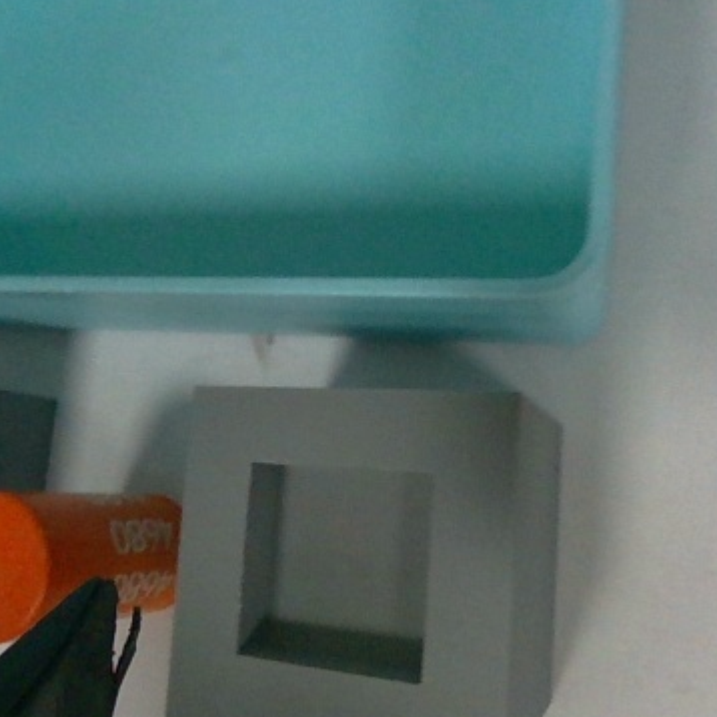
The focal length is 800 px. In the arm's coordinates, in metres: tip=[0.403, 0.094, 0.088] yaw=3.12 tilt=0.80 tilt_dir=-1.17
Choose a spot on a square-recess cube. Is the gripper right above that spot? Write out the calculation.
Square-recess cube: at (363, 697)
Spot straight below the gripper: (529, 573)
Error right in the image: about -0.038 m
Error up in the image: about -0.030 m
Image right, in the arm's axes = (cos(yaw), sin(yaw)) = (cos(3.12), sin(3.12)) = (-1.000, 0.022)
Image up, in the arm's axes = (-sin(yaw), cos(yaw)) = (-0.022, -1.000)
Move = error right * image right + error up * image up = -0.038 * (-1.000, 0.022) + (-0.030) * (-0.022, -1.000) = (0.039, 0.029) m
Target = tip + move = (0.403, 0.094) + (0.039, 0.029) = (0.442, 0.123) m
Length of the move = sqrt(0.039^2 + 0.029^2) = 0.049 m
Lined up (within 0.02 m)? 0.049 >= 0.02, so no
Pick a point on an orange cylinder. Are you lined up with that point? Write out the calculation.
Orange cylinder: at (45, 559)
Spot straight below the gripper: (529, 573)
Error right in the image: about -0.139 m
Error up in the image: about 0.000 m
Image right, in the arm's axes = (cos(yaw), sin(yaw)) = (cos(3.12), sin(3.12)) = (-1.000, 0.022)
Image up, in the arm's axes = (-sin(yaw), cos(yaw)) = (-0.022, -1.000)
Move = error right * image right + error up * image up = -0.139 * (-1.000, 0.022) + 0.000 * (-0.022, -1.000) = (0.139, -0.003) m
Target = tip + move = (0.403, 0.094) + (0.139, -0.003) = (0.542, 0.091) m
Length of the move = sqrt(0.139^2 + (-0.003)^2) = 0.139 m
Lined up (within 0.02 m)? 0.139 >= 0.02, so no
